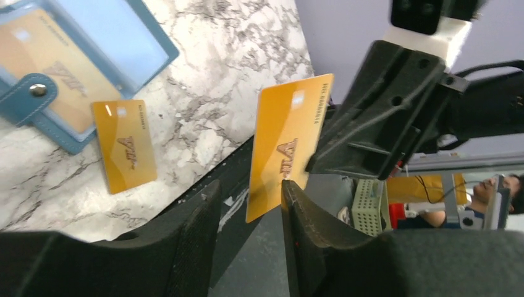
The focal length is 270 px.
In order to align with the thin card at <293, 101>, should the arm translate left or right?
right
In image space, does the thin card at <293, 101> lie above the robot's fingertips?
yes
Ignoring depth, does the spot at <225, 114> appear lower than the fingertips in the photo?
no
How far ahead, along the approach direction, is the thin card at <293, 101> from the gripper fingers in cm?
2.4 cm
